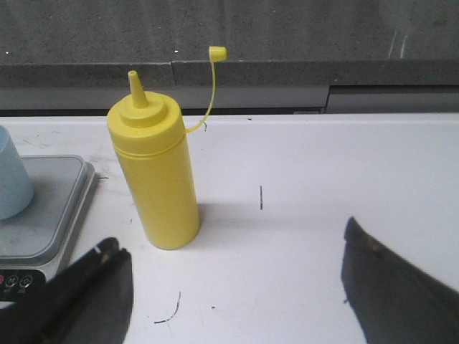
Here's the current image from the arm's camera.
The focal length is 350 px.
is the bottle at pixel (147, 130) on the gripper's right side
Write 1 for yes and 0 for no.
0
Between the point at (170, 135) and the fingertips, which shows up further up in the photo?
In the photo, the point at (170, 135) appears further up.
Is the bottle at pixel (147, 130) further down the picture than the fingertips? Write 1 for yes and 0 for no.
0.
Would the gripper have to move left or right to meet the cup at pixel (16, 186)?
For the cup at pixel (16, 186), it's left.
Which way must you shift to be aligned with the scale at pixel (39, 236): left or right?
Looks like left.
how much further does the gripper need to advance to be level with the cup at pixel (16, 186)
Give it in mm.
233 millimeters more.
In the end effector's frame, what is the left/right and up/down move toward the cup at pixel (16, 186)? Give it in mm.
The sideways and vertical offset from the gripper's axis to the cup at pixel (16, 186) is 220 millimeters to the left and 79 millimeters down.
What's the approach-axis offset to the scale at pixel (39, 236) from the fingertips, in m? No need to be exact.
0.21 meters from the fingertips.
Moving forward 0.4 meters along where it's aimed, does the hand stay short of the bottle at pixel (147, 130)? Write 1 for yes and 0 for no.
0
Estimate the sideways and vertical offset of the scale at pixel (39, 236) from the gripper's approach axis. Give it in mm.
It's 196 millimeters to the left and 126 millimeters down in the gripper's frame.
